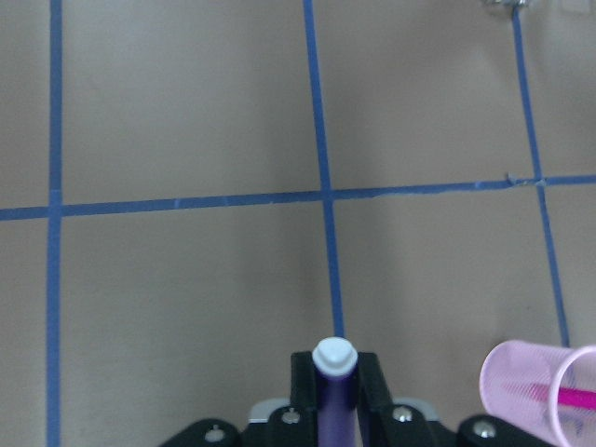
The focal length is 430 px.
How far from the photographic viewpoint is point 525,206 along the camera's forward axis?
467mm

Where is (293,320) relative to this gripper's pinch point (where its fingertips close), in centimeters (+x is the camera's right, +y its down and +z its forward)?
(-1.9, 2.9, 23.2)

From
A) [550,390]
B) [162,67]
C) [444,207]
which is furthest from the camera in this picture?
[444,207]

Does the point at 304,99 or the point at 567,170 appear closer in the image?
the point at 304,99

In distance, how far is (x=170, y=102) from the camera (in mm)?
402

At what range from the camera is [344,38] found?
45.3 cm

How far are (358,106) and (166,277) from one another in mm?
253

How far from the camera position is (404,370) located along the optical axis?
40.7 cm

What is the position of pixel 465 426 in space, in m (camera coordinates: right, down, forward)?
(0.040, 0.048, 0.104)

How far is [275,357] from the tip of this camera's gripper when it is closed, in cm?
23.3

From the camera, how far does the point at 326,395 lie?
12.9 cm

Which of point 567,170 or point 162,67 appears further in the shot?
point 567,170

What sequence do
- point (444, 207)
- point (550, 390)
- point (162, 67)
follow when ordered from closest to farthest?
point (550, 390) < point (162, 67) < point (444, 207)

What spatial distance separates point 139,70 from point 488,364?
0.435 meters

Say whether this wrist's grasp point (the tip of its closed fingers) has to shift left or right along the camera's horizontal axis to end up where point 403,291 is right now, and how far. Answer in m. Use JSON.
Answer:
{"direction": "right", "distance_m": 0.088}

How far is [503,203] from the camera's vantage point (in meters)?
0.462

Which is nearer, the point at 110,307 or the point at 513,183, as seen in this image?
the point at 110,307

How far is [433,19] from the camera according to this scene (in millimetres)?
482

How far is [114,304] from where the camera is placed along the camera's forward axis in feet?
1.187

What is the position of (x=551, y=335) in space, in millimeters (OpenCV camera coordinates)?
(261, 115, 447)

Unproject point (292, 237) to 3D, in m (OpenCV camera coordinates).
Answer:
(-0.007, 0.012, 0.405)

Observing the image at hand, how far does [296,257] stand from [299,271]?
0.013 meters

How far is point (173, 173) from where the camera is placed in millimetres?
392

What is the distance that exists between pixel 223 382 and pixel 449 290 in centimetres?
23.4

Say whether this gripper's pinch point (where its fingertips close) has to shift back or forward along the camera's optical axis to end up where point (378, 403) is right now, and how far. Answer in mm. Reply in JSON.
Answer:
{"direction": "back", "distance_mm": 43}

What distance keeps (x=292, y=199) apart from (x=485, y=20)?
0.318 m

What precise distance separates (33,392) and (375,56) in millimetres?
442
